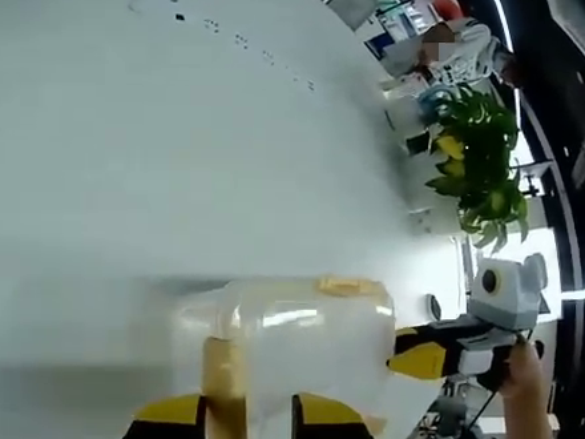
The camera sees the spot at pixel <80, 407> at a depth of 91 mm.
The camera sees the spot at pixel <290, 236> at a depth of 257 mm.
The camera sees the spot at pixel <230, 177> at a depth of 218 mm.
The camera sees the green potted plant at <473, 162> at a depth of 462 mm.
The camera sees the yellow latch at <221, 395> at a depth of 92 mm.
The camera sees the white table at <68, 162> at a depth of 123 mm.
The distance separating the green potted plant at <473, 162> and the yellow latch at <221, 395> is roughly 567 mm.
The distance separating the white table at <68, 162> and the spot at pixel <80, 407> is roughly 140 mm.
